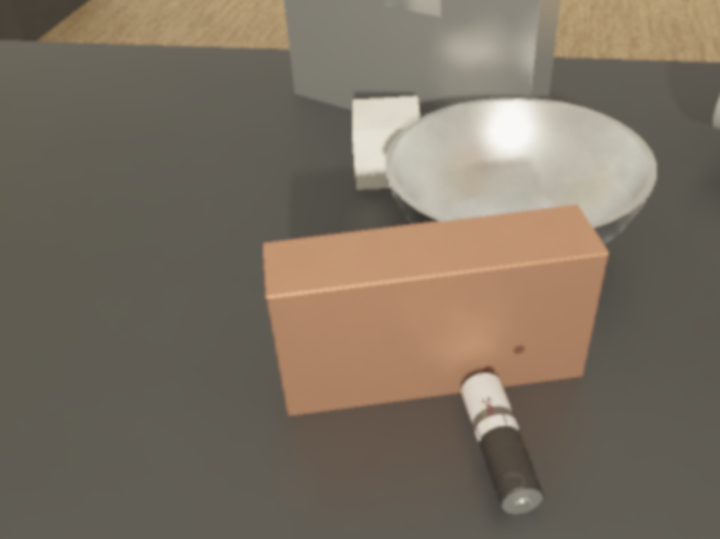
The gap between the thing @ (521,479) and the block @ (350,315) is 0.4 centimeters.
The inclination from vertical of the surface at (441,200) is 50°.
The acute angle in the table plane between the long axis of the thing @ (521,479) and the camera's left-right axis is 82°.
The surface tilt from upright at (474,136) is 26°.
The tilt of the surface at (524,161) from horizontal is 49°.
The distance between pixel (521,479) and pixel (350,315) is 7.5 centimeters.
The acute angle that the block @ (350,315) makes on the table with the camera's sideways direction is 8°.
